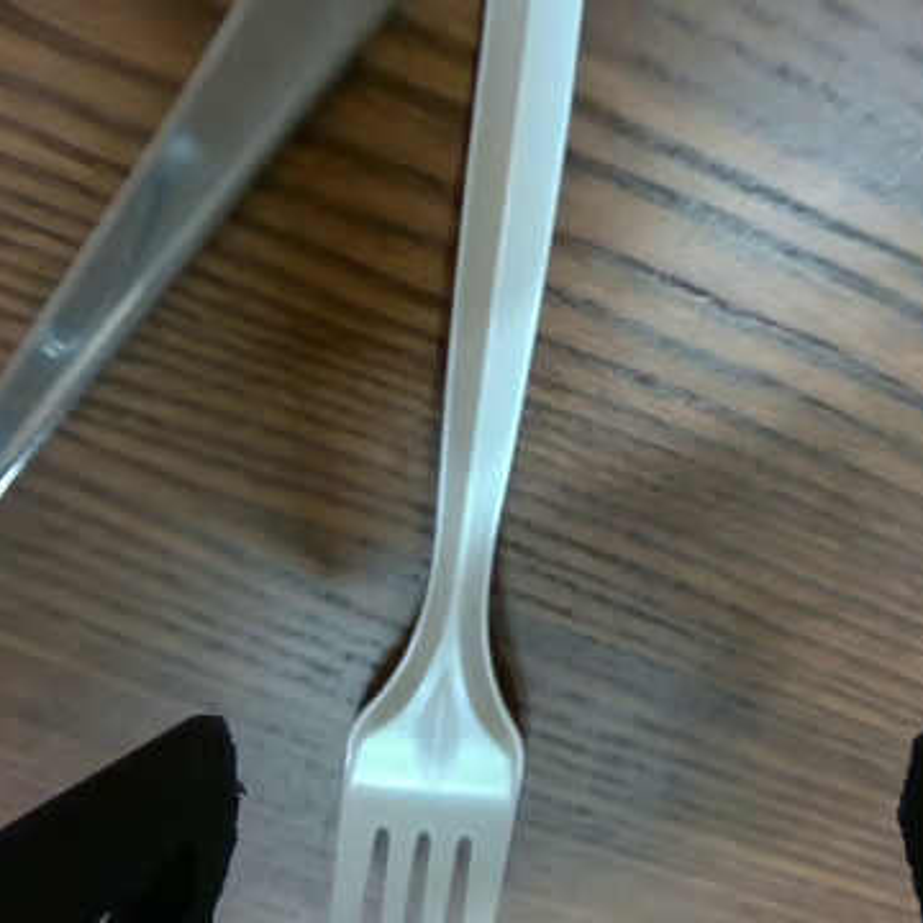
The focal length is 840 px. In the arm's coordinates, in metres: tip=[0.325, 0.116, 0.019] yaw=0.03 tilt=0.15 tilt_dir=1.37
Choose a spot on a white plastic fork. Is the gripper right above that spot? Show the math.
White plastic fork: pixel (457, 488)
Where the gripper would land: (562, 642)
Gap right in the image: about -0.014 m
Gap up in the image: about 0.024 m
Image right, in the arm's axes = (cos(yaw), sin(yaw)) = (cos(0.03), sin(0.03)) = (1.000, 0.030)
Image up, in the arm's axes = (-sin(yaw), cos(yaw)) = (-0.030, 1.000)
Move = gap right * image right + gap up * image up = -0.014 * (1.000, 0.030) + 0.024 * (-0.030, 1.000) = (-0.015, 0.024) m
New position = tip + move = (0.325, 0.116) + (-0.015, 0.024) = (0.310, 0.140) m
Distance to move = sqrt((-0.015)^2 + 0.024^2) = 0.028 m
Lined up (within 0.02 m)? 0.028 >= 0.02, so no
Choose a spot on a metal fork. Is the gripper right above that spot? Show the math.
Metal fork: pixel (21, 408)
Where the gripper would land: (562, 642)
Gap right in the image: about -0.070 m
Gap up in the image: about 0.035 m
Image right, in the arm's axes = (cos(yaw), sin(yaw)) = (cos(0.03), sin(0.03)) = (1.000, 0.030)
Image up, in the arm's axes = (-sin(yaw), cos(yaw)) = (-0.030, 1.000)
Move = gap right * image right + gap up * image up = -0.070 * (1.000, 0.030) + 0.035 * (-0.030, 1.000) = (-0.071, 0.033) m
New position = tip + move = (0.325, 0.116) + (-0.071, 0.033) = (0.254, 0.149) m
Distance to move = sqrt((-0.071)^2 + 0.033^2) = 0.078 m
Lined up (within 0.02 m)? 0.078 >= 0.02, so no
